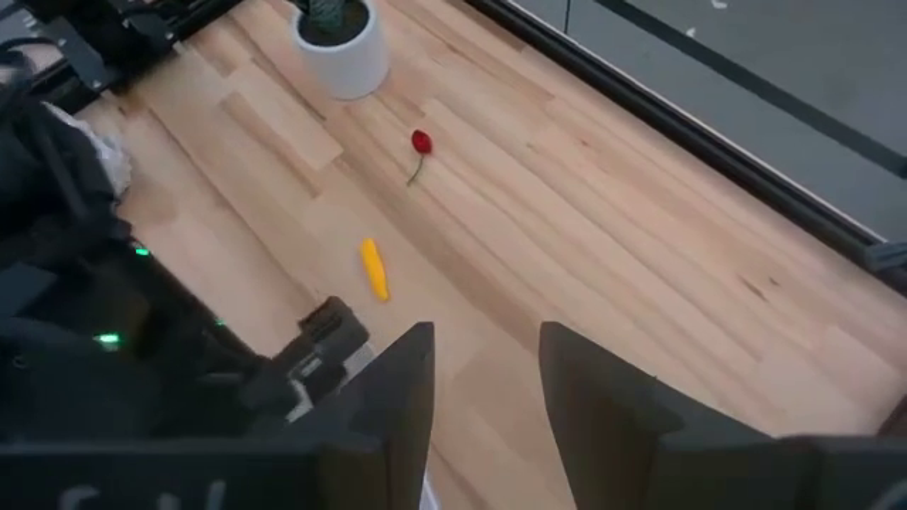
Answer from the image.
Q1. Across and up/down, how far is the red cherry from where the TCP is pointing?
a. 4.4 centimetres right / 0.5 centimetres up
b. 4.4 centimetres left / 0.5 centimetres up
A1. b

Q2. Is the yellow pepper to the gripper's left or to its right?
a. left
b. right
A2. a

